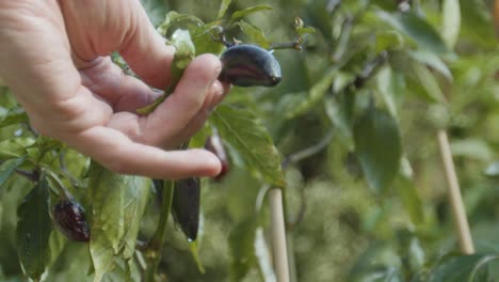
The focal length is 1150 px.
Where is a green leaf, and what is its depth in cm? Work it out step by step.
Position in the image: (34, 231)
Edges: (31, 278), (42, 177)
Span in pixels = √((42 − 31)² + (278 − 177)²) = 102 px
Real span ≈ 5.5 cm
Distance from the camera = focal length × real span / span in pixels = 1150 × 5.5 / 102 = 62.0 cm
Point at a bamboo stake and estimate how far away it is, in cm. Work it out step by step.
Position in the image: (455, 196)
Edges: (440, 130), (468, 253)
Span in pixels = √((468 − 440)² + (253 − 130)²) = 126 px
Real span ≈ 10.0 cm
Distance from the camera = focal length × real span / span in pixels = 1150 × 10.0 / 126 = 91.3 cm
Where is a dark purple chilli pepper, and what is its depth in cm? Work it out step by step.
Position in the image: (250, 66)
Edges: (220, 59), (279, 72)
Span in pixels = √((279 − 220)² + (72 − 59)²) = 60 px
Real span ≈ 2.8 cm
Distance from the camera = focal length × real span / span in pixels = 1150 × 2.8 / 60 = 53.7 cm
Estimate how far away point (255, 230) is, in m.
0.843
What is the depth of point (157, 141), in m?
0.512
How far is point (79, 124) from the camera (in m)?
0.498
